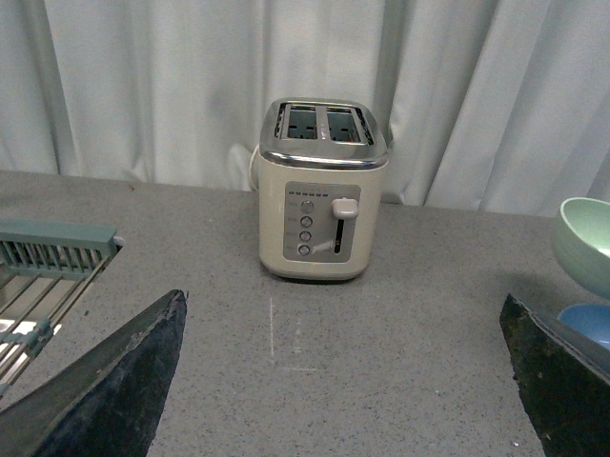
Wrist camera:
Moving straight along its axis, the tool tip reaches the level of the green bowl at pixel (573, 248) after 239 millimetres.
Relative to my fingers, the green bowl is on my right.
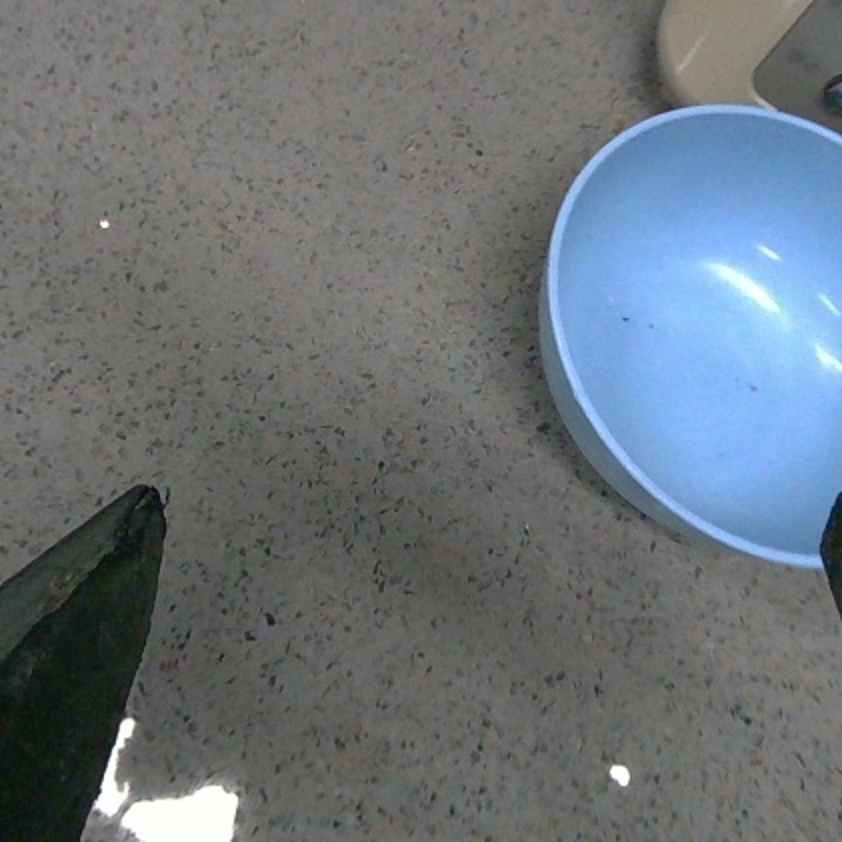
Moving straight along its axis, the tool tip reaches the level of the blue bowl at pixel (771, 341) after 160 millimetres.
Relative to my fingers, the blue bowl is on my right.
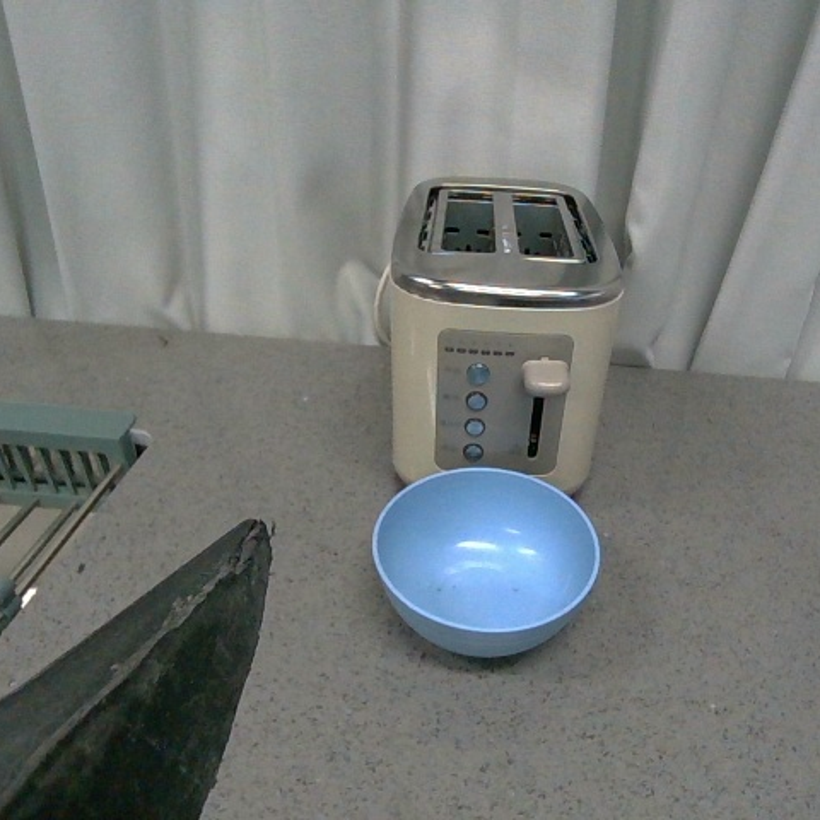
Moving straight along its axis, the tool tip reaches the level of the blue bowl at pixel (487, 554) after 278 millimetres.
